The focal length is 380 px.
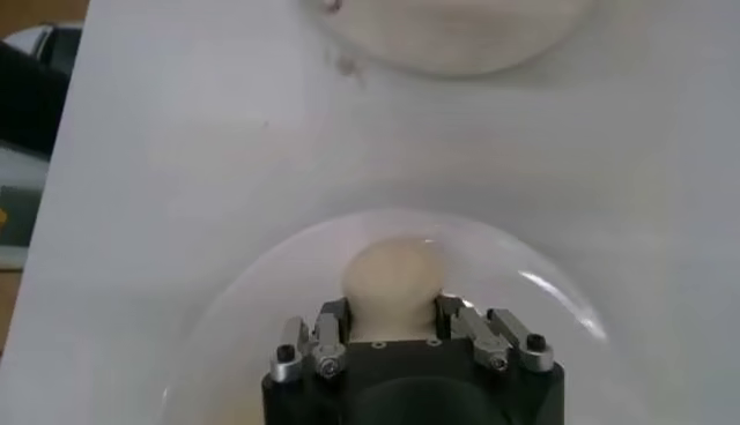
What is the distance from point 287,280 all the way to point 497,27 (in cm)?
27.7

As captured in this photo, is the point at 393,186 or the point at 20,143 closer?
the point at 393,186

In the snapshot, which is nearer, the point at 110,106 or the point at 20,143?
the point at 110,106

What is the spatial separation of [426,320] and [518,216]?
0.14 m

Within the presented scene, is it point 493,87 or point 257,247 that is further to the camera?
point 493,87

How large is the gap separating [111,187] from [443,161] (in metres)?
0.25

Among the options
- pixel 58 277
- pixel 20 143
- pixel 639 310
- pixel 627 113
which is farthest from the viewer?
pixel 20 143

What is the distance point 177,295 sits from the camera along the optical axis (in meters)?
0.27

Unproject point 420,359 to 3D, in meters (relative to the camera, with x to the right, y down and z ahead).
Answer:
(0.019, 0.055, 0.150)

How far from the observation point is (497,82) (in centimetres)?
32.8

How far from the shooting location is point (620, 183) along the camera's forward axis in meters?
0.32

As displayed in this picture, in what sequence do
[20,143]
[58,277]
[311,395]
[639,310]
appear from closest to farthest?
1. [311,395]
2. [58,277]
3. [639,310]
4. [20,143]

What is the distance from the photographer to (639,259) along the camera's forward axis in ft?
1.00

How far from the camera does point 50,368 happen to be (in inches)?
9.93

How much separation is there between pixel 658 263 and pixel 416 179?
209 millimetres

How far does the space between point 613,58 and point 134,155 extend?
416mm

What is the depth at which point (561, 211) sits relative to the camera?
0.31m

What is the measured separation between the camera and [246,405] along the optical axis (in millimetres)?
248

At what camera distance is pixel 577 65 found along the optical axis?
33.9cm

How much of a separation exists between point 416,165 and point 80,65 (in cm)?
27.9

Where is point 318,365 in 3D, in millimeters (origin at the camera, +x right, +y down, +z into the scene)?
(-21, 55, 144)

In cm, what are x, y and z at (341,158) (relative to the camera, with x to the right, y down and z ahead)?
(-2.5, -4.8, 30.2)

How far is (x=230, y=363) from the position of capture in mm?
254
